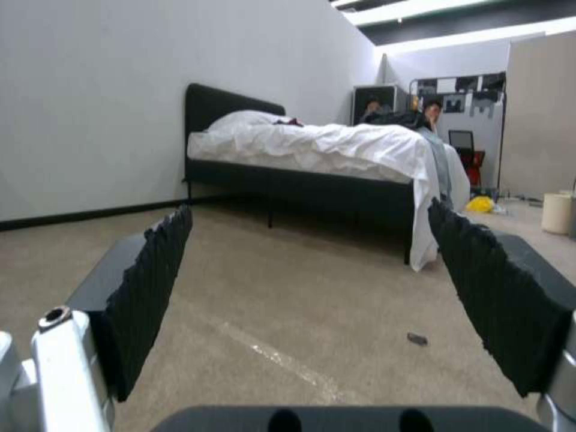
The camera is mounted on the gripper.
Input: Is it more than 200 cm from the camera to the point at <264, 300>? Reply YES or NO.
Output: NO
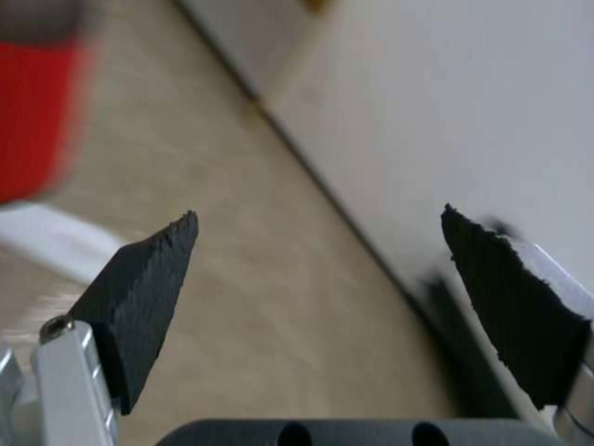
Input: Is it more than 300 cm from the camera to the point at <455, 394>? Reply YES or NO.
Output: NO
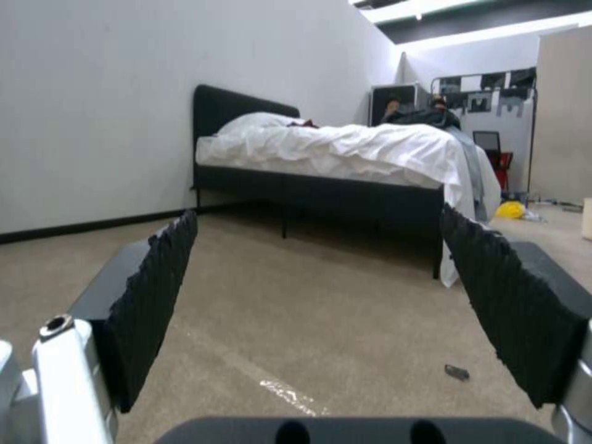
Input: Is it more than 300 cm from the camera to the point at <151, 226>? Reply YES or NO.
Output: NO
